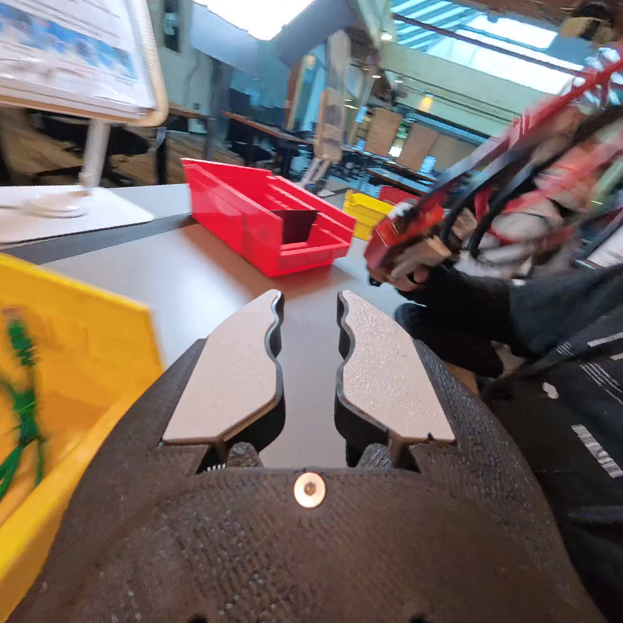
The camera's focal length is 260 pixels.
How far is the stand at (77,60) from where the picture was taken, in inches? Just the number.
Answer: 13.0
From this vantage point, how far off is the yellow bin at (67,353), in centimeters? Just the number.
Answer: 18.3
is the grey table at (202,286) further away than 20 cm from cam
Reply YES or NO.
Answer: YES
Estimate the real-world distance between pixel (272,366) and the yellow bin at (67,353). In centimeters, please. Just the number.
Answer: 18.9
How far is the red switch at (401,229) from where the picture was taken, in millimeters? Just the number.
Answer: 219
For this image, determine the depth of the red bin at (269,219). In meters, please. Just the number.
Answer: 0.385
